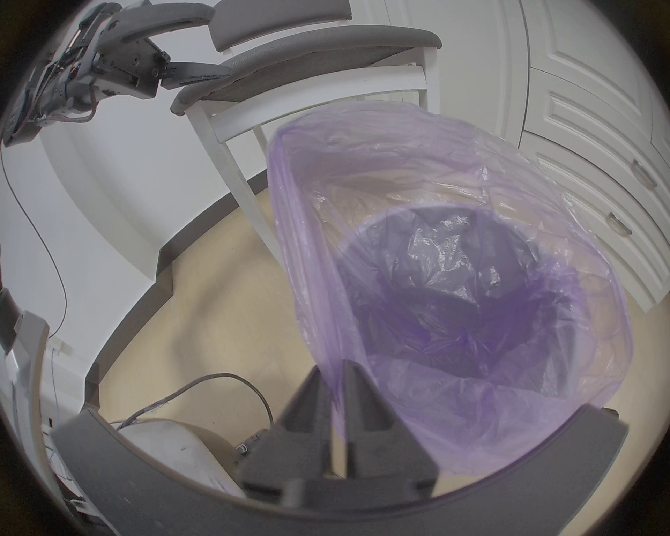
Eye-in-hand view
Q: pixel 222,367 further than 40 inches from cam
True or false?
A: False.
Q: Can you tell how far pixel 188,357 is from the camera? Give it in inches.
A: 15.6
Q: I'd like the distance from the camera to pixel 217,291. Give it in inches.
A: 20.5
Q: Is it the case that pixel 250,391 lies farther from the camera than pixel 188,184? True or false?
A: False.
Q: Depth reading at pixel 245,367? Give it in inches.
A: 13.7
Q: If you measured straight from pixel 222,367 to pixel 217,291 with a ruler, what would you get? Give it in inches.
A: 10.0
